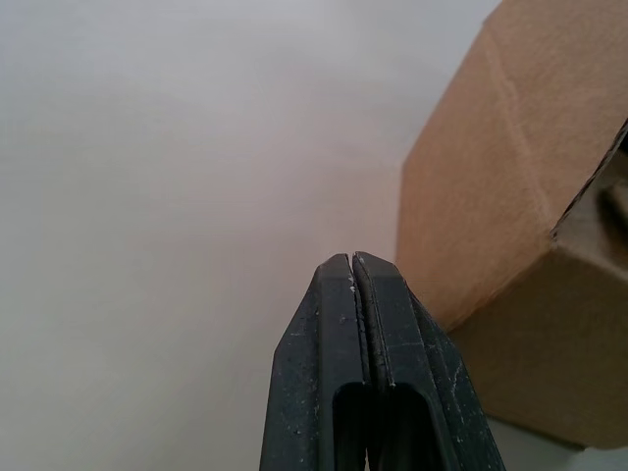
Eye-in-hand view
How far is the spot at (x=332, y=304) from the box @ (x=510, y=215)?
Around 1.6 in, point to point.

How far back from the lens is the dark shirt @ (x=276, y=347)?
There isn't a dark shirt in this view.

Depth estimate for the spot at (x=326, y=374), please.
I'd say 2.3 in.

